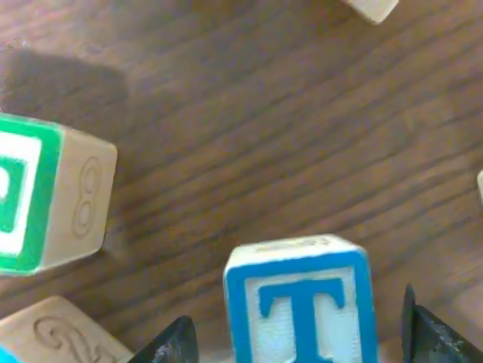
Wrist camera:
need to line the fingers up with the pale block at <20, 173>, which way, left or right? left
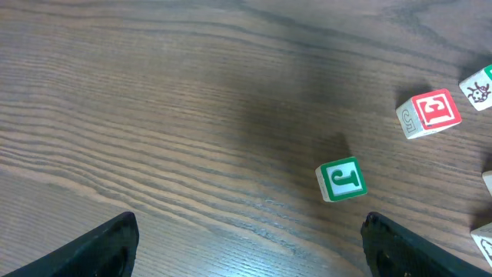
need to line the fingers up with the red-lettered block at <427, 114>, which way, left or right? right
